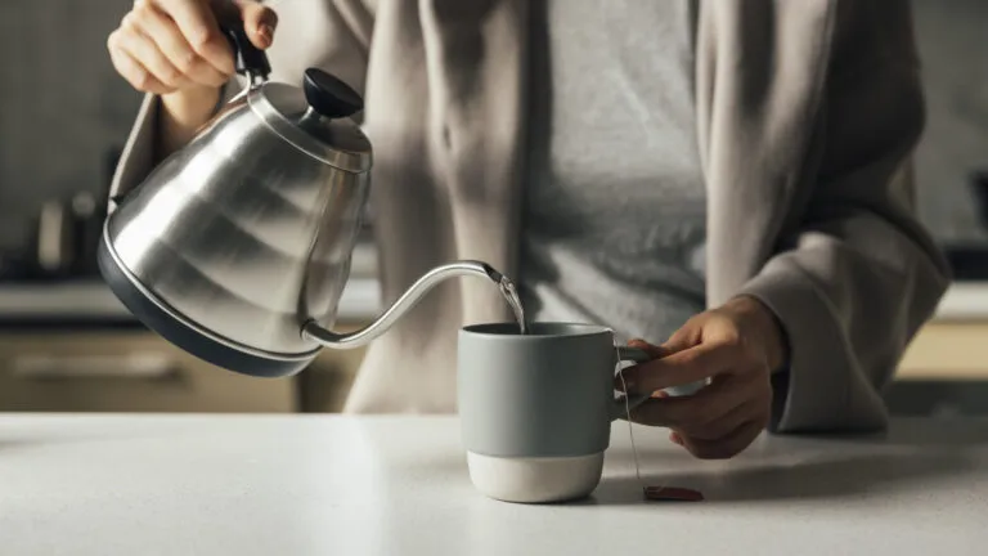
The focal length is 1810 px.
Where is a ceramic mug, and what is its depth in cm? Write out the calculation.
Pixel: (539, 408)
Endpoints: (513, 501), (562, 323)
Size in pixels = sqrt((562 - 513)^2 + (501 - 323)^2) = 185 px
Real size: about 9.5 cm
Distance from the camera = focal length * real size / size in pixels = 1810 * 9.5 / 185 = 92.9 cm
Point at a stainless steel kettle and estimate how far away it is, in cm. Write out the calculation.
Pixel: (256, 228)
Endpoints: (183, 348), (341, 81)
Size in pixels = sqrt((341 - 183)^2 + (348 - 81)^2) = 310 px
Real size: about 17.0 cm
Distance from the camera = focal length * real size / size in pixels = 1810 * 17.0 / 310 = 99.3 cm
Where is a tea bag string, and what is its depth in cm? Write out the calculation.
Pixel: (628, 411)
Endpoints: (612, 330), (642, 487)
Size in pixels = sqrt((642 - 612)^2 + (487 - 330)^2) = 160 px
Real size: about 8.9 cm
Distance from the camera = focal length * real size / size in pixels = 1810 * 8.9 / 160 = 100.7 cm
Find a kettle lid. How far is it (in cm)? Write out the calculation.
Pixel: (317, 119)
Endpoints: (261, 84), (371, 153)
Size in pixels = sqrt((371 - 261)^2 + (153 - 84)^2) = 130 px
Real size: about 7.1 cm
Distance from the camera = focal length * real size / size in pixels = 1810 * 7.1 / 130 = 98.9 cm
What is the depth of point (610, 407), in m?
0.96
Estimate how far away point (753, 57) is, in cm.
127.7
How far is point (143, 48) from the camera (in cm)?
110.5
